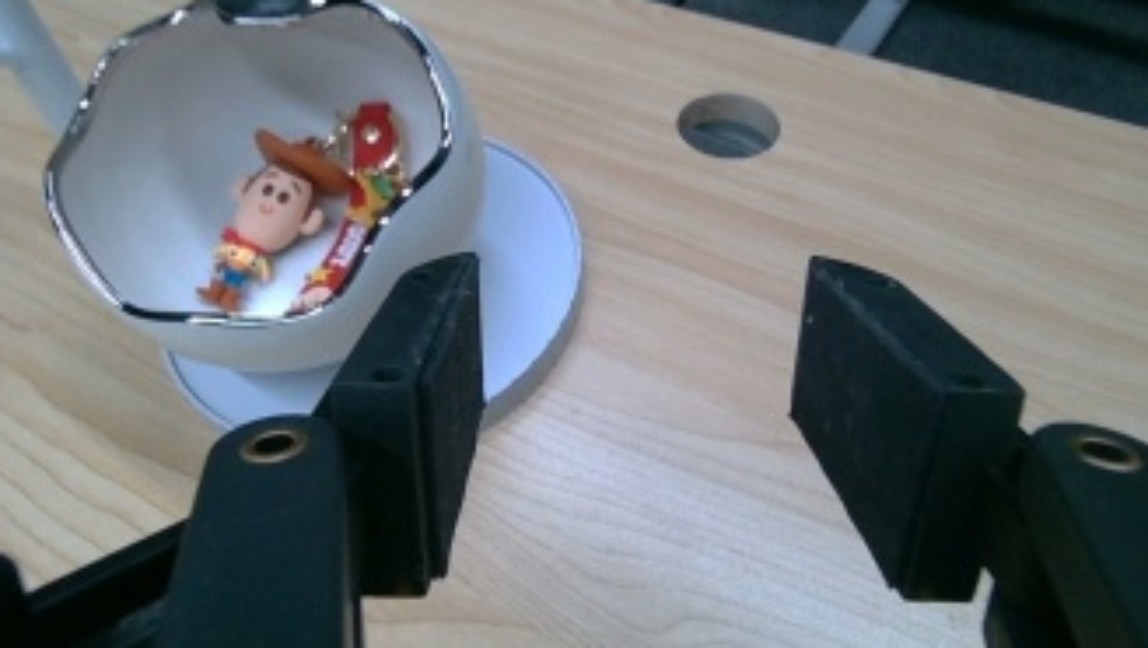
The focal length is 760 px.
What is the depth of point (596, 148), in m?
0.365
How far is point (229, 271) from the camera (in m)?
0.284
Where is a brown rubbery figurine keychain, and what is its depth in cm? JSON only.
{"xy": [278, 215], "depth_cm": 28.7}
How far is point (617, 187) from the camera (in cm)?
34.9
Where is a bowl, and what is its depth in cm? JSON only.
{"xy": [274, 106], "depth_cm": 30.5}
